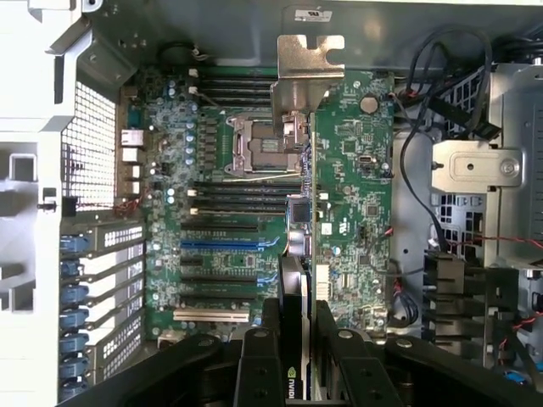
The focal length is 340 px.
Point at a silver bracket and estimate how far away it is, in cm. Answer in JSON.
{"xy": [470, 167], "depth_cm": 31.1}
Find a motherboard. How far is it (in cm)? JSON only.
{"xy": [221, 177], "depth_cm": 38.7}
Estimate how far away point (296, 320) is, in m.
0.14
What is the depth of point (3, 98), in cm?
40.8
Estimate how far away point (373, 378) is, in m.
0.08
